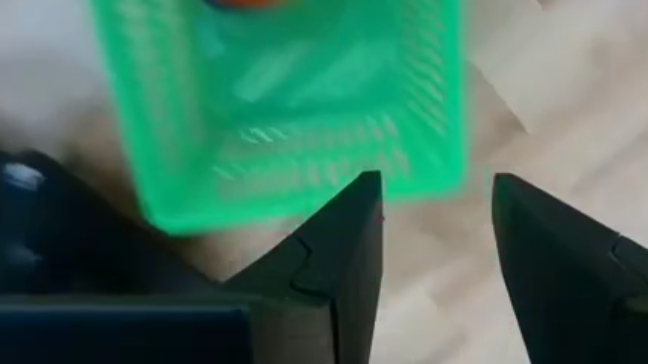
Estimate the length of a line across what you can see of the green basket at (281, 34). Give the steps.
True span ≈ 11.2 cm
Edges: (96, 35), (459, 30)
Span in the image = √((459 − 96)² + (35 − 30)²) = 363 px
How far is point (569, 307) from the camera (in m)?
0.069
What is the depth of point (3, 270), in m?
0.198
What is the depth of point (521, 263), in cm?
8.7
